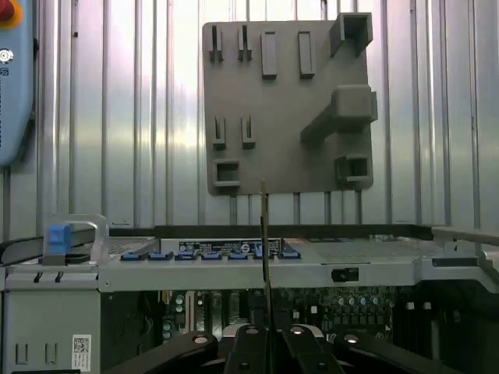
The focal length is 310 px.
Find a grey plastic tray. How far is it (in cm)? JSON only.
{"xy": [281, 79], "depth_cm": 38.4}
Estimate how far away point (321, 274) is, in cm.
21.8
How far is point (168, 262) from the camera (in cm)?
22.5
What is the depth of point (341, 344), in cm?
10.8
